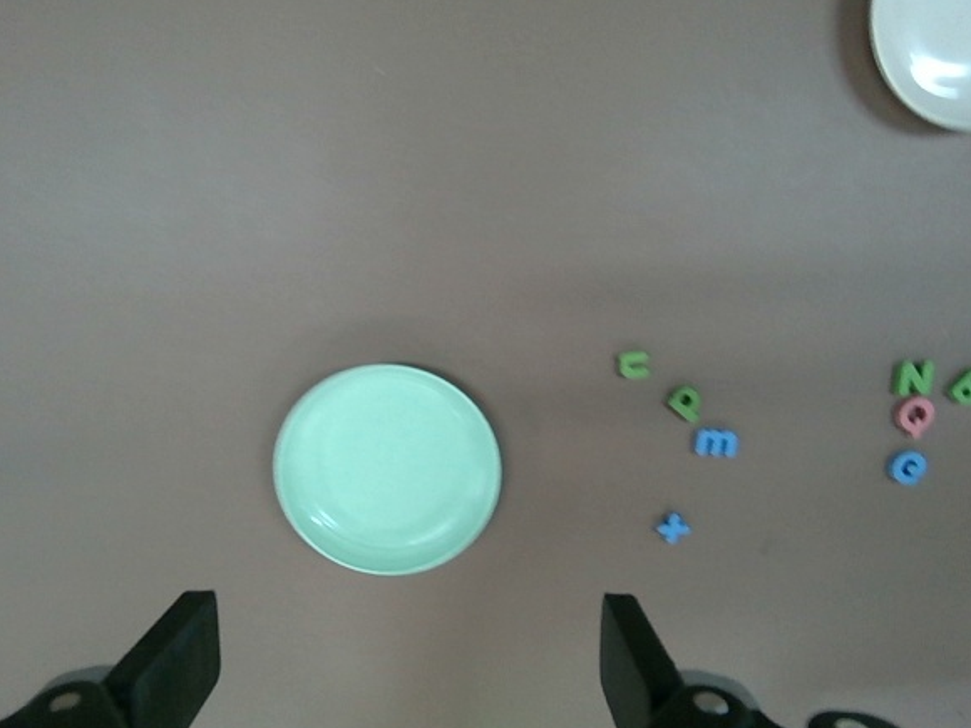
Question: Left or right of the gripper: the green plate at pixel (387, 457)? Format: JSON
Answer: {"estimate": "left"}

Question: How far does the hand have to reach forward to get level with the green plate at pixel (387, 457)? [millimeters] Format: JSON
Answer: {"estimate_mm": 434}

